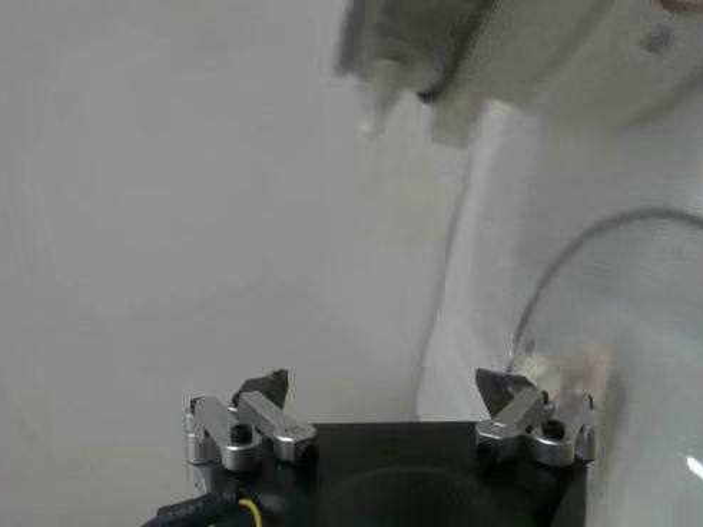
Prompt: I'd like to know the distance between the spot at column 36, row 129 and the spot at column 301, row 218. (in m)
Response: Roughly 0.371 m in a straight line.

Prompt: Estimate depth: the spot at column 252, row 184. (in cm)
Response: Its depth is about 66.3 cm.

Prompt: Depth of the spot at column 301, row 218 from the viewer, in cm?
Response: Looks like 67.8 cm.

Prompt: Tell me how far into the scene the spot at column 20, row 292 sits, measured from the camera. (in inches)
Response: 26.6 in from the camera.

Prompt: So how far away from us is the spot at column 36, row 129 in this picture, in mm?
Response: I'd estimate 631 mm.

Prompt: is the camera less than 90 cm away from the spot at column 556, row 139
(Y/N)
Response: Y.

